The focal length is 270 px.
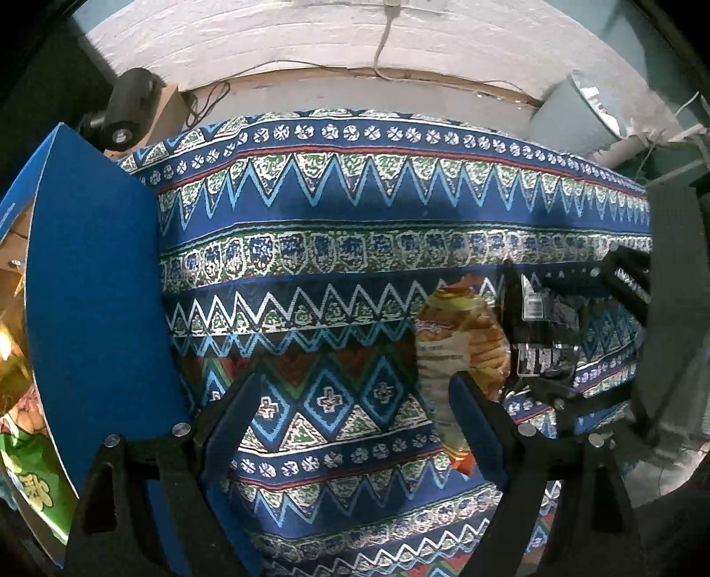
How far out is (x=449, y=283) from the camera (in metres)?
0.171

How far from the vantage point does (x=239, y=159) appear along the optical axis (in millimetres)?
145

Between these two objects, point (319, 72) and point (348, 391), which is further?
point (319, 72)

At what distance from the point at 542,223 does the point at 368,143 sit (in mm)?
154

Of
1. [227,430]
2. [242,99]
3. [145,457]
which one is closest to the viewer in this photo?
[145,457]

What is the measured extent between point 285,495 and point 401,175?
0.217 m

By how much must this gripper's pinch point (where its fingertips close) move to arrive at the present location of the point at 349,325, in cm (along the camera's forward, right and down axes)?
(2.5, -0.2, -2.0)

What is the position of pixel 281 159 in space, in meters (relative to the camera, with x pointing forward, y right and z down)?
(0.148, -0.044, -0.086)

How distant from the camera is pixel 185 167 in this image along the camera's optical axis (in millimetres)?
153

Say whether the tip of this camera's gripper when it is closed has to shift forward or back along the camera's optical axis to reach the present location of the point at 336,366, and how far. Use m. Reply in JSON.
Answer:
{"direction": "forward", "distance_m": 0.021}

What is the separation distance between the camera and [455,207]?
0.558ft

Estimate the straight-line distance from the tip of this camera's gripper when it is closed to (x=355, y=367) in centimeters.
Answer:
2.5

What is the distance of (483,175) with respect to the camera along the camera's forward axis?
16.8cm

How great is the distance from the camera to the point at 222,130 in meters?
0.149

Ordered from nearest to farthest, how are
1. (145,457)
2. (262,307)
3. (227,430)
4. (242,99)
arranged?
(145,457)
(227,430)
(262,307)
(242,99)

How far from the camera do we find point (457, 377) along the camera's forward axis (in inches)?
4.14

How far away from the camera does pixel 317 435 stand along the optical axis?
146mm

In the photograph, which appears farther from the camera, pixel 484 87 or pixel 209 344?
pixel 484 87

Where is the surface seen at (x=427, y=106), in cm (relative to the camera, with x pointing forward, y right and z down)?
(57.8, 19.8, -51.7)

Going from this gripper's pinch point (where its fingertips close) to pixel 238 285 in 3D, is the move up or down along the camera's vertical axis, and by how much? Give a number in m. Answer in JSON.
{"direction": "up", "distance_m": 0.043}

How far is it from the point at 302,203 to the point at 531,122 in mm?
887

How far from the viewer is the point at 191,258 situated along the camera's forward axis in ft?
0.493

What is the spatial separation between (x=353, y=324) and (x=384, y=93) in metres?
0.700

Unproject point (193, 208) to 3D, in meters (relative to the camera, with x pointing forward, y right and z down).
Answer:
(0.154, -0.108, -0.061)

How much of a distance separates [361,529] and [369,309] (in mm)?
161

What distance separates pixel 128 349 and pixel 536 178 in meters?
0.303
